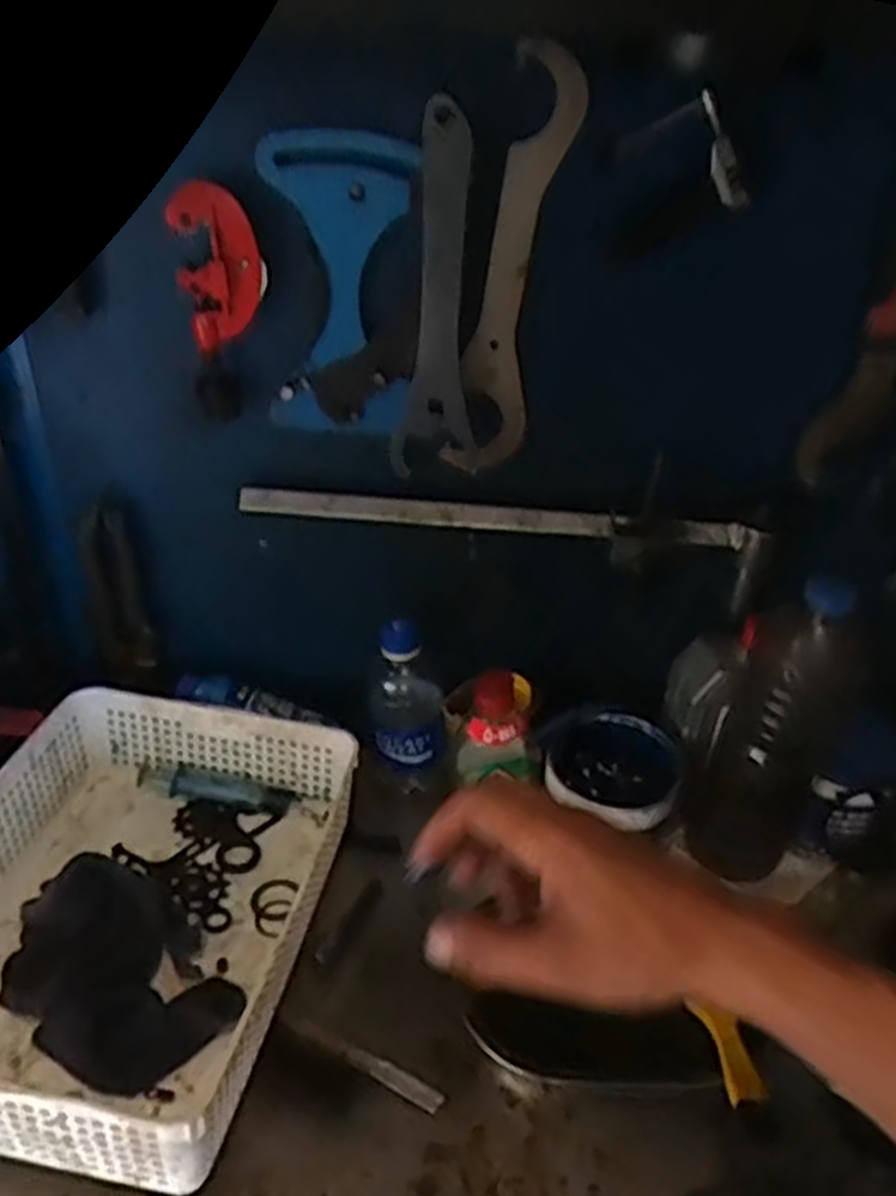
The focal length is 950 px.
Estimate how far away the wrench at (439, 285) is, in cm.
62.2
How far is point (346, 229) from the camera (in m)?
0.619
